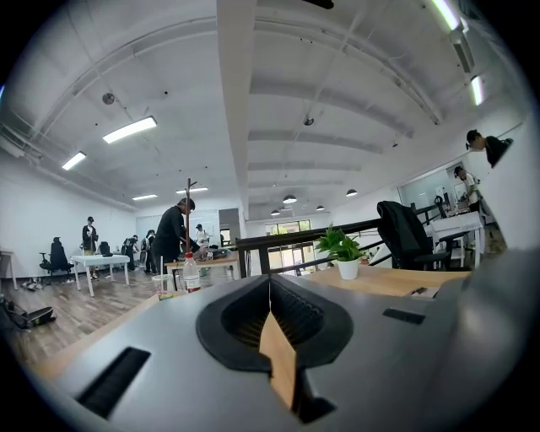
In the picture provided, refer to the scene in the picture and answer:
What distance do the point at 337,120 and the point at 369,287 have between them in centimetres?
403.1

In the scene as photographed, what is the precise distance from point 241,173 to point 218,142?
1.880 metres

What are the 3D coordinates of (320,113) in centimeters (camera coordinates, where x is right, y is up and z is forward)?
(118.9, 235.1, 240.5)

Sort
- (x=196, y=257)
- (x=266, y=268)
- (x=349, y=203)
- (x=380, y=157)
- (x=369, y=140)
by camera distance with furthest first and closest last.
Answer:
(x=349, y=203), (x=380, y=157), (x=369, y=140), (x=196, y=257), (x=266, y=268)

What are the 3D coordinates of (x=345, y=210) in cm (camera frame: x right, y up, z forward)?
(436.4, 21.3, 666.9)

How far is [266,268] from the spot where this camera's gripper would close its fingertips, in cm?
75.6

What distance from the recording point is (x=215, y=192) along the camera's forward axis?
562.8cm

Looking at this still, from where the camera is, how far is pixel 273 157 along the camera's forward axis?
4.392 m

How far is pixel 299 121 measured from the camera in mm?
2870

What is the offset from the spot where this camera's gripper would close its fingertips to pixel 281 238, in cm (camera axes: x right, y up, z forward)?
(7.8, -11.5, 76.8)

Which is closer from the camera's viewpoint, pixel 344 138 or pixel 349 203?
pixel 344 138

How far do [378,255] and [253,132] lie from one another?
4.489 meters

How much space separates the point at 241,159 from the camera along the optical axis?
71.91 inches

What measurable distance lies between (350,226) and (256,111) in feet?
10.041

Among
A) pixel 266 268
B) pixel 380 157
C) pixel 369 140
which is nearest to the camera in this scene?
pixel 266 268

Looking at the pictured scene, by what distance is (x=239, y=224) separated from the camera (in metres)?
5.859

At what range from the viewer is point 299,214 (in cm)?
735.2

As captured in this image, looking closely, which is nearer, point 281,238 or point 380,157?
point 281,238

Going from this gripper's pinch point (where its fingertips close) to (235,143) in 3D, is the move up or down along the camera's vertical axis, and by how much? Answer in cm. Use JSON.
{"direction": "up", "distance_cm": 93.1}

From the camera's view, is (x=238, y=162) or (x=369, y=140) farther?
(x=369, y=140)

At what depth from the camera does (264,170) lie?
4.982 metres

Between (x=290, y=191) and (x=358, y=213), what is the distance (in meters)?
3.832

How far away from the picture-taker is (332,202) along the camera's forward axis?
708.0cm

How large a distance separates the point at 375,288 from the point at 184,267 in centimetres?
77.9

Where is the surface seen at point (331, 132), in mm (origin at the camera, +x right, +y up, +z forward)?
(1916, 2519, 3332)

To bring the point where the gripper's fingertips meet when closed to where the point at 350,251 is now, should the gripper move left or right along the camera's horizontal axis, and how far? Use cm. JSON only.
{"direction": "right", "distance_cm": 37.2}

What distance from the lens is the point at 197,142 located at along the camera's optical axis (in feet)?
9.896
